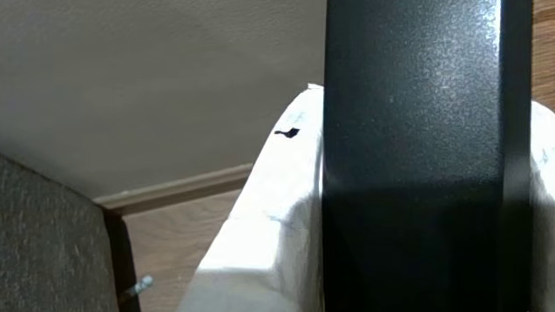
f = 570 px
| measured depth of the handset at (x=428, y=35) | 8.4 cm. |
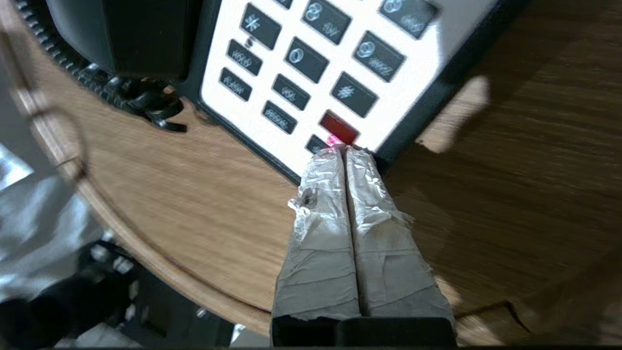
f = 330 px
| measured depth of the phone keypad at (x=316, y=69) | 11.2 cm. |
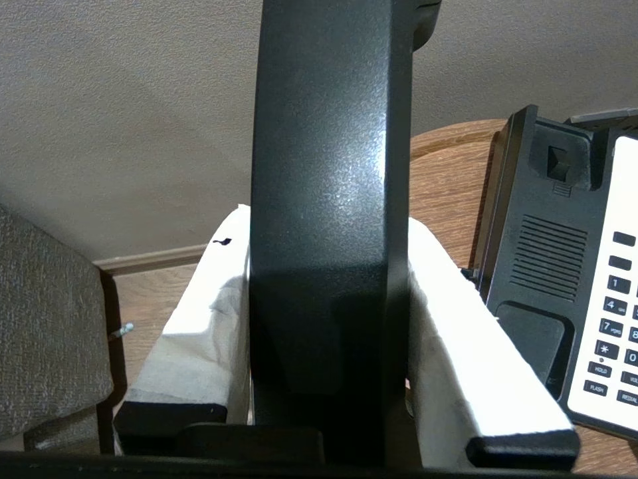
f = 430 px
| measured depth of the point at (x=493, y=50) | 44.1 cm. |
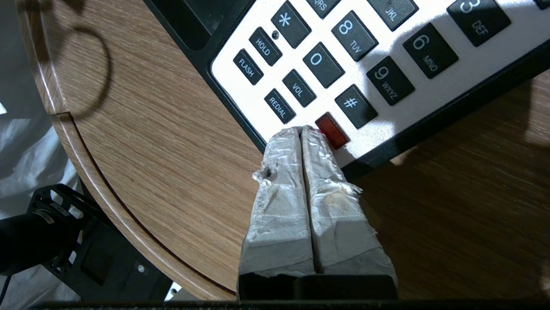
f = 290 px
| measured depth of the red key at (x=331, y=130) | 12.7 cm. |
